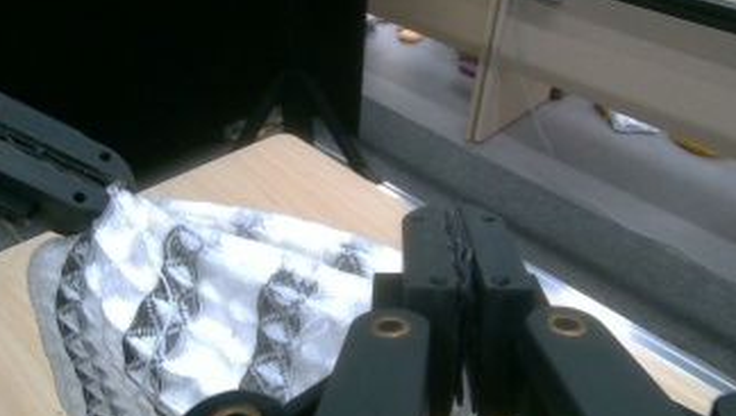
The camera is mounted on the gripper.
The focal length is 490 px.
<question>I'd like the distance from the camera to the cloth at x=203, y=289. Answer in centimetres. Format: JSON</question>
<answer>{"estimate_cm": 11.4}</answer>
<question>Estimate depth: pixel x=346, y=217. Answer in centimetres. Format: JSON</question>
<answer>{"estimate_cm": 58.1}</answer>
<question>Pixel x=71, y=255: less than 20 centimetres from camera? Format: JSON</question>
<answer>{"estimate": true}</answer>
<question>Is the distance from the camera to pixel x=17, y=308 greater than the distance to pixel x=398, y=194? Format: JSON</question>
<answer>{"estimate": false}</answer>
<question>Q: distance between pixel x=587, y=335 and the cloth at x=203, y=289? Answer in centimetres. Format: JSON</question>
<answer>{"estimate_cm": 8.3}</answer>
<question>how far behind pixel x=587, y=335, depth-wise, is pixel x=691, y=107? Answer in centimetres. Format: JSON</question>
<answer>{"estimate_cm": 123.7}</answer>
<question>How far into the scene is pixel x=437, y=173, counting from the camera? Answer in centimetres. Format: JSON</question>
<answer>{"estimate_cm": 170.2}</answer>
